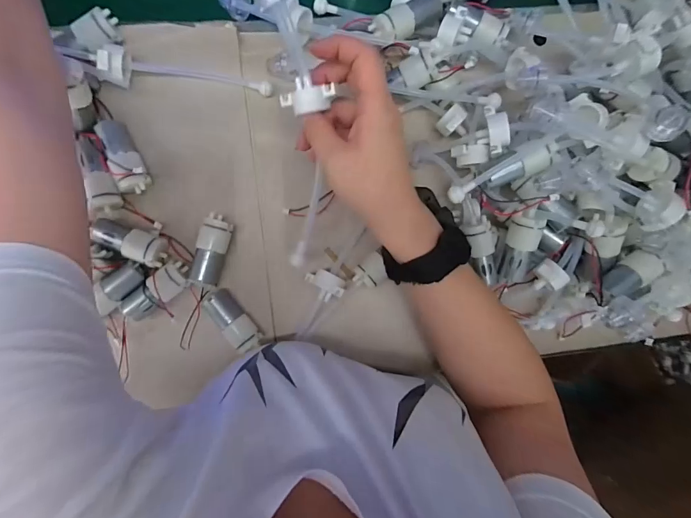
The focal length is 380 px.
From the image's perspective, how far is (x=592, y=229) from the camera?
0.30 metres

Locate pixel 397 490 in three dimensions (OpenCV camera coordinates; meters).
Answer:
(0.029, 0.131, 0.213)

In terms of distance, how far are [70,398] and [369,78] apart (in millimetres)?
231

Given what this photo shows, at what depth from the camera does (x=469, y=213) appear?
33.4 cm

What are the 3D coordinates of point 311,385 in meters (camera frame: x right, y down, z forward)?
(-0.024, 0.091, 0.269)

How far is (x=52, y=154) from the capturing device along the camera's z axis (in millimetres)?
230

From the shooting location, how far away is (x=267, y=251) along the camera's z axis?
35.5 cm

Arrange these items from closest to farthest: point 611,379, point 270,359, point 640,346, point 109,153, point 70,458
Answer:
1. point 70,458
2. point 270,359
3. point 109,153
4. point 640,346
5. point 611,379

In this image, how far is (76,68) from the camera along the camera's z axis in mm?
284

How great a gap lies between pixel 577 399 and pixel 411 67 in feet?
4.18

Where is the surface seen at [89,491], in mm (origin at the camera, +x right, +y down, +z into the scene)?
(-104, 95, 153)

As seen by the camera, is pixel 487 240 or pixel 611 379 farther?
pixel 611 379

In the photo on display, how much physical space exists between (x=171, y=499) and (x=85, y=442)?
46 millimetres

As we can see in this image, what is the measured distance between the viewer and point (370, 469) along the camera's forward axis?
220mm

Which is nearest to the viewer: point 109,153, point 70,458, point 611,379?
point 70,458

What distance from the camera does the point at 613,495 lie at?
1.19 m

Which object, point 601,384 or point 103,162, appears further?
point 601,384

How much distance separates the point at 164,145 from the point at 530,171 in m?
0.32

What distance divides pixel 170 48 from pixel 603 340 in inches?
20.04

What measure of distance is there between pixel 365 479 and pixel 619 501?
1.43 meters

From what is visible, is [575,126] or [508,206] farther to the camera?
[508,206]

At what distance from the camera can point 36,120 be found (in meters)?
0.22

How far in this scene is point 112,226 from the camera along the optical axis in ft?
1.07
